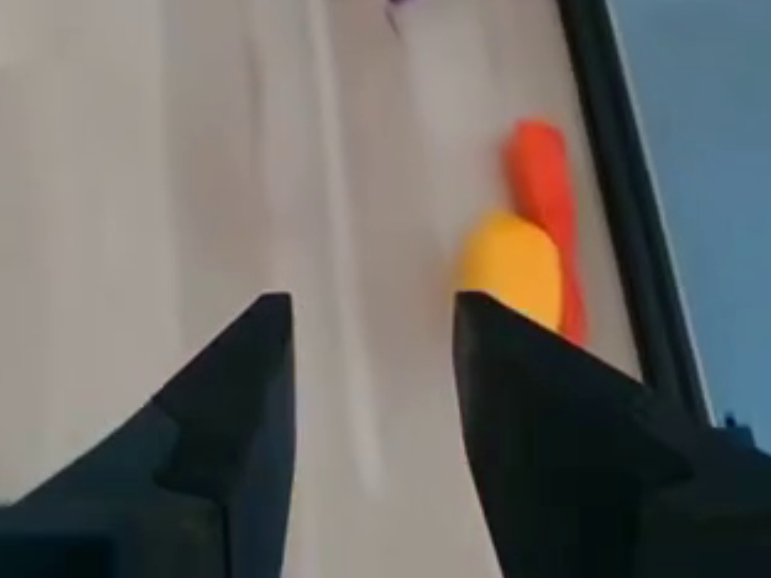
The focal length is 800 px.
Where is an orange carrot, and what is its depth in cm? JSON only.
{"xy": [535, 151], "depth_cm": 42.4}
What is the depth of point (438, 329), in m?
0.416
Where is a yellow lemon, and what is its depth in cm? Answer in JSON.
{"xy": [512, 258], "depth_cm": 39.1}
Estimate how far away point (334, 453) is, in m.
0.389
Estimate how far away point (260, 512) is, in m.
0.073
